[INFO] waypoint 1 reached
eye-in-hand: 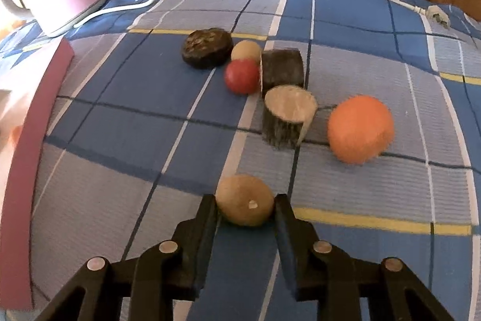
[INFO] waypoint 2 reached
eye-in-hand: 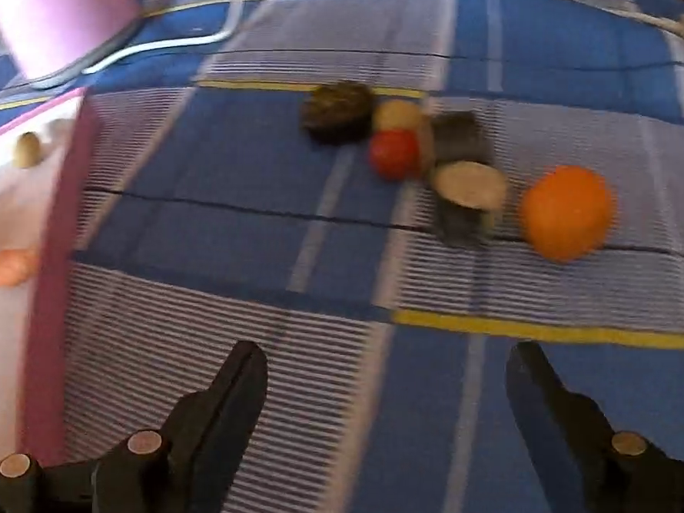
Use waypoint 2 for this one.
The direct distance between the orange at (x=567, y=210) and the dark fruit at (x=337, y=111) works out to 13.3 cm.
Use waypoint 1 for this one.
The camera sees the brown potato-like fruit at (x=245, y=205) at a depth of 10.5 cm.
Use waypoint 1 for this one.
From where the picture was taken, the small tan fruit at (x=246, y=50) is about 17.5 cm away.
